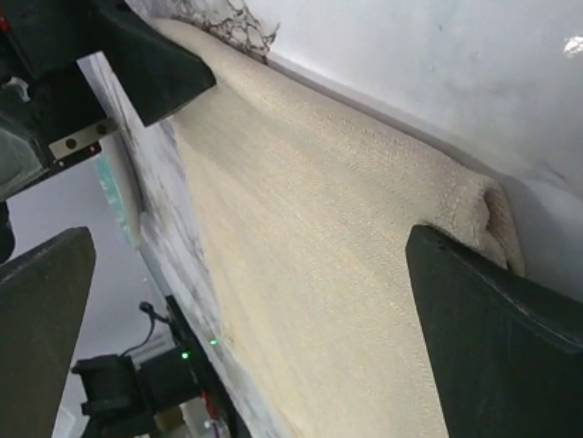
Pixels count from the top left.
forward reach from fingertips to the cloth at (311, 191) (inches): 1.6
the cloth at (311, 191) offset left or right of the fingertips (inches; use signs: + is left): -0.8
